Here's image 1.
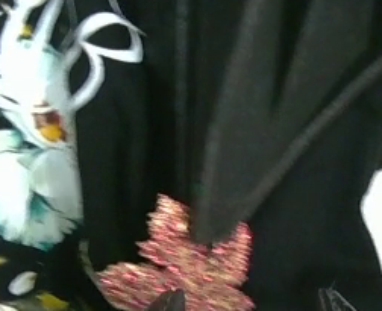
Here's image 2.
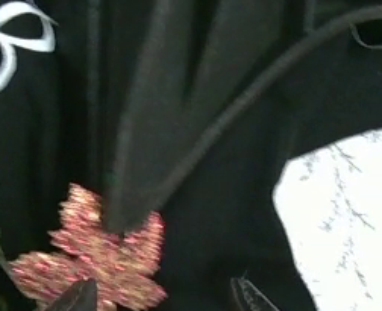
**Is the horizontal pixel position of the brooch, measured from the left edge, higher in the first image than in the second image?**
yes

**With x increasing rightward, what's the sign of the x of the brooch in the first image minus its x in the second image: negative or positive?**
positive

